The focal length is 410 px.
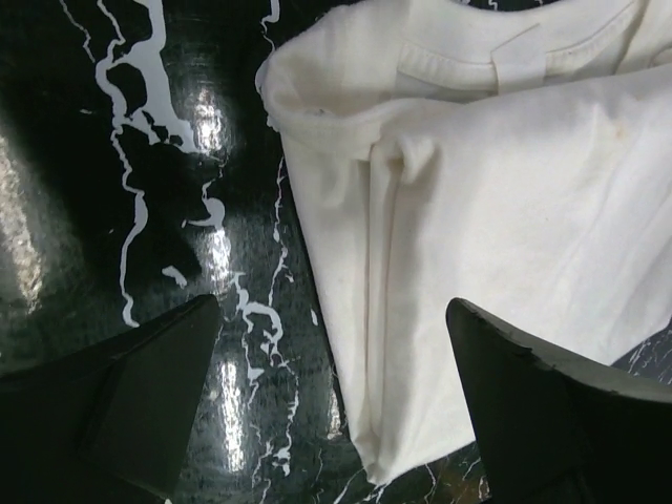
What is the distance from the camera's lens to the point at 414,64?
0.15 meters

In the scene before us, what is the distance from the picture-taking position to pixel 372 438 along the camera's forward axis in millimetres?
246

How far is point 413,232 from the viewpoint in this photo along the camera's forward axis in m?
0.16

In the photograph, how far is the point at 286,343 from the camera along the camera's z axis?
19.7cm

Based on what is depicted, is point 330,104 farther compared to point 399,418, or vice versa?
point 399,418

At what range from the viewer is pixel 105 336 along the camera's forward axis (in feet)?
0.51

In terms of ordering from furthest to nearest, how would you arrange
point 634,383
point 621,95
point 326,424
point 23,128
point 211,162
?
point 326,424, point 621,95, point 211,162, point 23,128, point 634,383

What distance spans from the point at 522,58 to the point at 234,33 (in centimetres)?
11.9

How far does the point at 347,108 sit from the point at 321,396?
155 millimetres

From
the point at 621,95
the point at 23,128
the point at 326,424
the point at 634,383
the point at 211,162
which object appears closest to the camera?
the point at 634,383

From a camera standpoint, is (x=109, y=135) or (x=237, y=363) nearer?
(x=109, y=135)

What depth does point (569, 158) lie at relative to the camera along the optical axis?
177 millimetres

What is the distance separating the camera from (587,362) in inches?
3.54

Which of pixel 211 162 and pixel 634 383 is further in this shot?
pixel 211 162

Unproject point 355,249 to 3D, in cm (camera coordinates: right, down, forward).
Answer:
(0.8, -0.3, 18.0)

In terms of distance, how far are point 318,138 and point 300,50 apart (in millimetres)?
27

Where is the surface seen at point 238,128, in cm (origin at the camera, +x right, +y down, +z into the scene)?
(-3.4, -4.4, 14.1)

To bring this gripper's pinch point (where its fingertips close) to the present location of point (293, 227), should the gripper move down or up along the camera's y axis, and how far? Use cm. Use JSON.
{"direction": "up", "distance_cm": 3.1}

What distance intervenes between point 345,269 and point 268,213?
0.144 ft

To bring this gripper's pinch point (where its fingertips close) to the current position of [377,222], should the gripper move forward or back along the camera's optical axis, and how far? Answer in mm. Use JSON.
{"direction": "forward", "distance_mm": 22}

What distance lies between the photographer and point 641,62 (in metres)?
0.21

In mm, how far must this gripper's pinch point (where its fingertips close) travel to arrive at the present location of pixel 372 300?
50

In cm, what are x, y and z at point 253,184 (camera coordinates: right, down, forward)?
(-3.1, -2.7, 15.3)

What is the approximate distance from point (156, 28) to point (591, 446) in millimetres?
145

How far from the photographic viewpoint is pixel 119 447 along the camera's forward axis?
0.08m

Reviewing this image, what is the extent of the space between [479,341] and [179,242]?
0.356 ft

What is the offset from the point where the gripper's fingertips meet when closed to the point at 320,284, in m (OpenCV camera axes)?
(-0.006, -0.007, 0.032)
